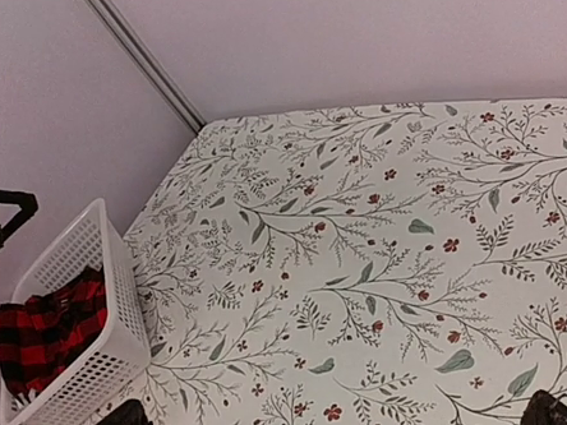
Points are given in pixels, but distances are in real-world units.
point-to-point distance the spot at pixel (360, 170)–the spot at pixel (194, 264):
27 cm
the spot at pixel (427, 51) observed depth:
52 cm
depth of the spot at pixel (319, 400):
39 cm
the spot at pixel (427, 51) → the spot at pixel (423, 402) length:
43 cm
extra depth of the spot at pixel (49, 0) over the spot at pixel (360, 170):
13 cm
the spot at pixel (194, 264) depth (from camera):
62 cm
